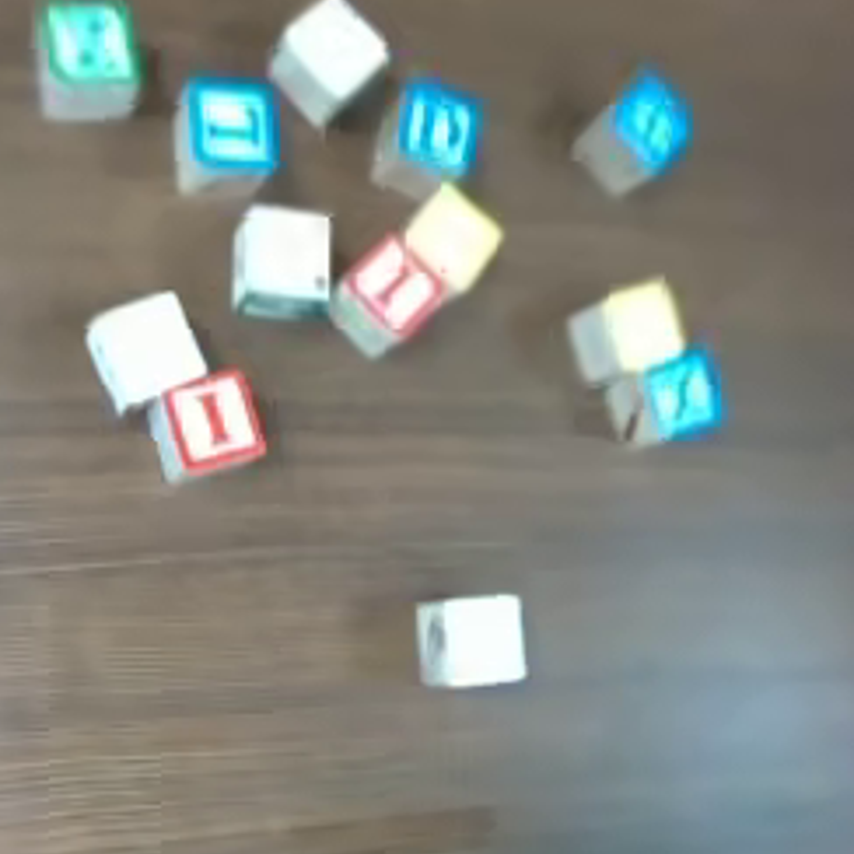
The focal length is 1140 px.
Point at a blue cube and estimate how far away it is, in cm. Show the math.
Location: (225, 110)
Edge pixels: (227, 78), (227, 187)
Span in pixels = 187 − 78 = 109 px
Actual span ≈ 4.0 cm
Distance = focal length × actual span ÷ span in pixels = 1140 × 4.0 ÷ 109 = 41.8 cm
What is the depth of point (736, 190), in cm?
52.2
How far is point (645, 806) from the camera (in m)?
0.46
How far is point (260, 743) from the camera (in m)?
0.41
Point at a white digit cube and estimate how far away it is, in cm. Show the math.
Location: (281, 274)
Edge pixels: (281, 208), (281, 316)
Span in pixels = 316 − 208 = 108 px
Actual span ≈ 3.9 cm
Distance = focal length × actual span ÷ span in pixels = 1140 × 3.9 ÷ 108 = 41.2 cm
